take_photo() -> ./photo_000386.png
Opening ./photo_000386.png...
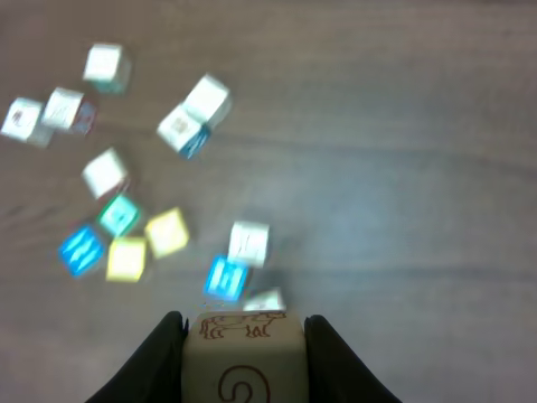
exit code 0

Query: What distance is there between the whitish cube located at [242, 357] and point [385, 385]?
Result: 27.7 cm
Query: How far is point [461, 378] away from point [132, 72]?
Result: 41.2 cm
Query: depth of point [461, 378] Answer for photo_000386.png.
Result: 30.5 cm
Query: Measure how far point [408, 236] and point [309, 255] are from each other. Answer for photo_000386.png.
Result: 8.8 cm
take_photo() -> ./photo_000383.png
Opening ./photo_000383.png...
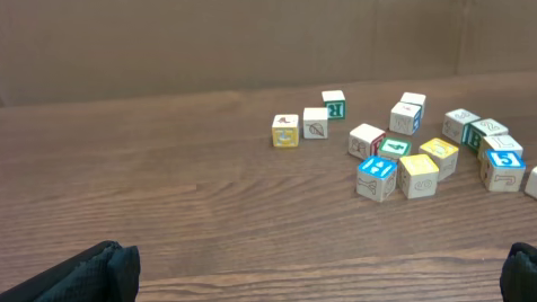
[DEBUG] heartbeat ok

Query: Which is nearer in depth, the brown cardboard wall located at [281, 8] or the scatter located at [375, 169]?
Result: The scatter
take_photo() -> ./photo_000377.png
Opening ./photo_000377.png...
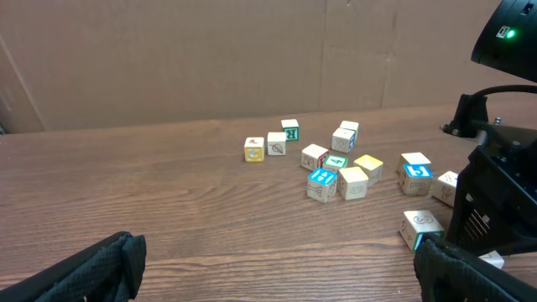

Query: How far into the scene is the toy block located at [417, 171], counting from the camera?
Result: 36.4 cm
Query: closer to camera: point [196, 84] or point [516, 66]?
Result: Point [516, 66]
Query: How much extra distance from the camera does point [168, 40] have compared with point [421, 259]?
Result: 46.6 cm
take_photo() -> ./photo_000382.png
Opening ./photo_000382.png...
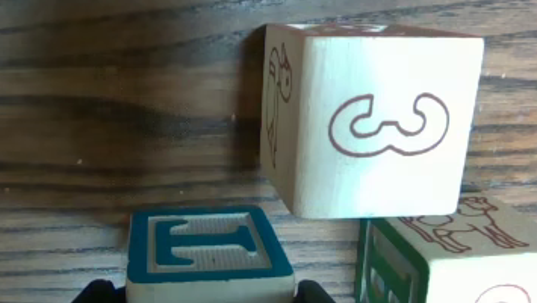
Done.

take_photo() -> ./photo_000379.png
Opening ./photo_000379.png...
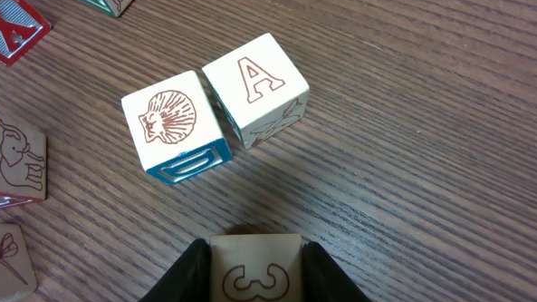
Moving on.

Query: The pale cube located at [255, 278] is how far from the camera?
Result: 8.3 cm
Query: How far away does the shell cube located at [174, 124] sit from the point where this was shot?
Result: 10.4 cm
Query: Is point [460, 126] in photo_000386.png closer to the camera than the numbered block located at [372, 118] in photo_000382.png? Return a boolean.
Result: False
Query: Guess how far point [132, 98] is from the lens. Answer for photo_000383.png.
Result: 67.4 cm
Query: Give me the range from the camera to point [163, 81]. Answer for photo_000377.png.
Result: 59.7 cm
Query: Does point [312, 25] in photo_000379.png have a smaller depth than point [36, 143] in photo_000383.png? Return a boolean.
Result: True
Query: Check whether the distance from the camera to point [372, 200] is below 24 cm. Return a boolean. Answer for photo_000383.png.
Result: False
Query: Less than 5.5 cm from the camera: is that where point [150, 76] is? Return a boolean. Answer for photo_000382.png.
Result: False
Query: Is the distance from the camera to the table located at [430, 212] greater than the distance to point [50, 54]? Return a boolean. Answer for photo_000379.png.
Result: False
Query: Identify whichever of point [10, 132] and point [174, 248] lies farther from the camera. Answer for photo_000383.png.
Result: Point [10, 132]
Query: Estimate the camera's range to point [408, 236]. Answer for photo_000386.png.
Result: 32.4 cm
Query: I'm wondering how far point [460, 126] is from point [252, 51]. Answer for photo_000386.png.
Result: 21.0 cm
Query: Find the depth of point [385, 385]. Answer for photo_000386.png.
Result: 30.7 cm
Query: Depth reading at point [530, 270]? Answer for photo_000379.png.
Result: 11.9 cm
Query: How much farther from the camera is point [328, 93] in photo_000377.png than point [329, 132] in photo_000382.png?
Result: 53.8 cm
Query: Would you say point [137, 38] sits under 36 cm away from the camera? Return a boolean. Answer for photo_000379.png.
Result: True
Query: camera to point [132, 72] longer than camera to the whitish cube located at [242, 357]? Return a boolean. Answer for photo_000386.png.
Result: True
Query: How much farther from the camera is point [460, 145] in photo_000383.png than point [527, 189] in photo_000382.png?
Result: 29.1 cm
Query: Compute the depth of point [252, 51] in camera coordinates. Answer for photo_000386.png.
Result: 35.9 cm
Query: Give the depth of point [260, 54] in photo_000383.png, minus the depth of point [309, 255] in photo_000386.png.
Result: 28.3 cm
